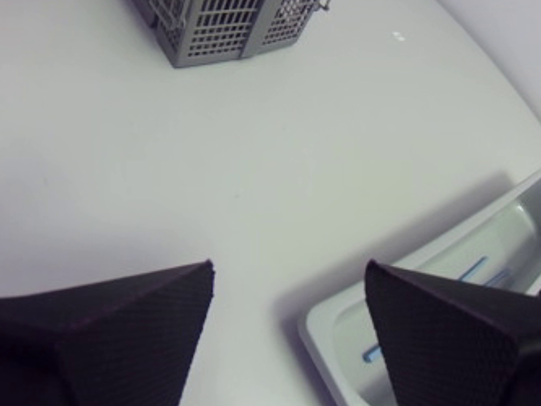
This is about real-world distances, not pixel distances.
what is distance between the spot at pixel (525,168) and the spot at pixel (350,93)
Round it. Around 30 centimetres.
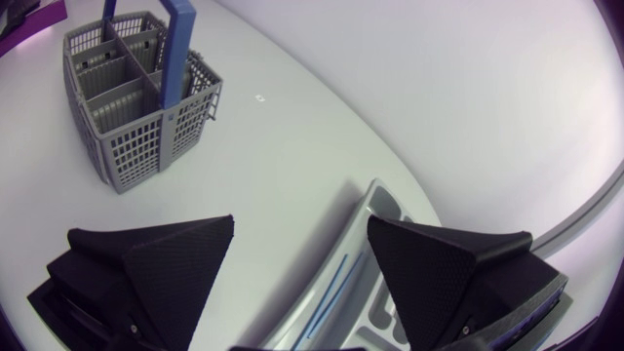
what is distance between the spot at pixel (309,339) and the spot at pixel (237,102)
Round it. Around 40 centimetres.
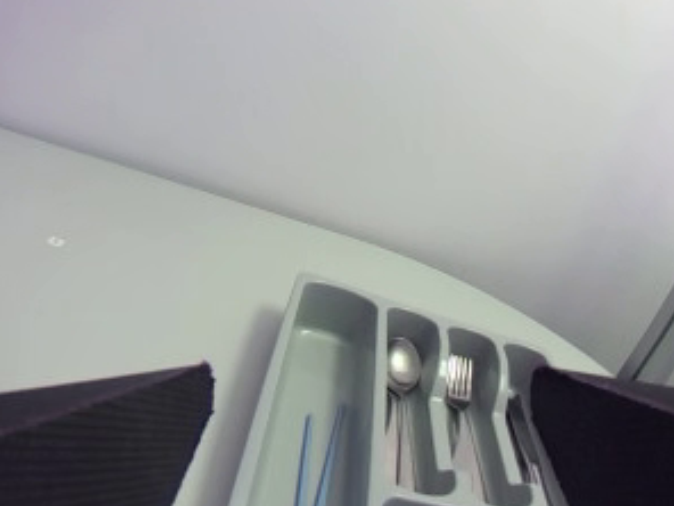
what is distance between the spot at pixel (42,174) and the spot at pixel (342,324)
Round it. Around 46 centimetres.
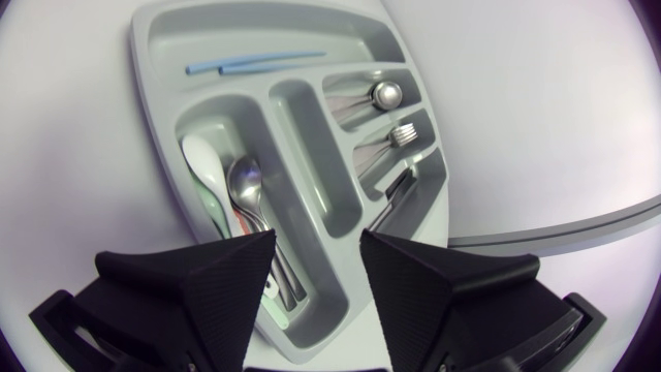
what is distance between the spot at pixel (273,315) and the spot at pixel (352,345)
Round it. Around 13 centimetres.
